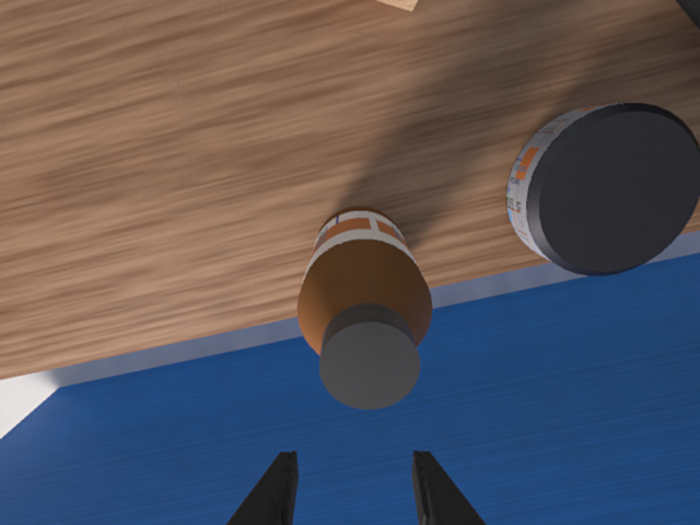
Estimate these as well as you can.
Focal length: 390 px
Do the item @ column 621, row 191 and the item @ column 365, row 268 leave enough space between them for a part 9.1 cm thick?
no
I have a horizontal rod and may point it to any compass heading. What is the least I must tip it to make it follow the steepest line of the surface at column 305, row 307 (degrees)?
approx. 62 degrees
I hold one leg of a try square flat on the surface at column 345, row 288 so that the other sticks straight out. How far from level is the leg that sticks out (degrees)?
approx. 28 degrees
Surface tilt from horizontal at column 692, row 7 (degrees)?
approx. 90 degrees
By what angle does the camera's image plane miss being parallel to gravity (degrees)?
approx. 72 degrees
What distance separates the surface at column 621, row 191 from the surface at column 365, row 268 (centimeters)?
approx. 14.0 cm
